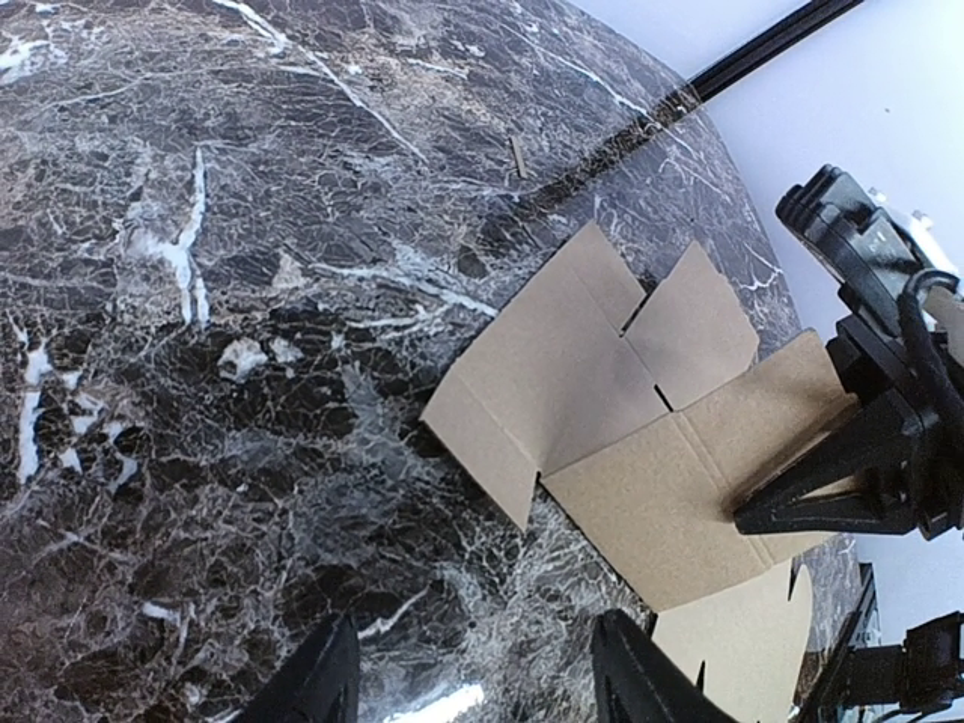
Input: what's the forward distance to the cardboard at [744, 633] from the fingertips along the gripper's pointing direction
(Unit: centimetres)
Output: about 11.5 centimetres
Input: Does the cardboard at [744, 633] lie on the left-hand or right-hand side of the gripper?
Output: right
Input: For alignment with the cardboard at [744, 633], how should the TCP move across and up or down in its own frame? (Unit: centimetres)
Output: 17.5 centimetres to the right and 18.2 centimetres down
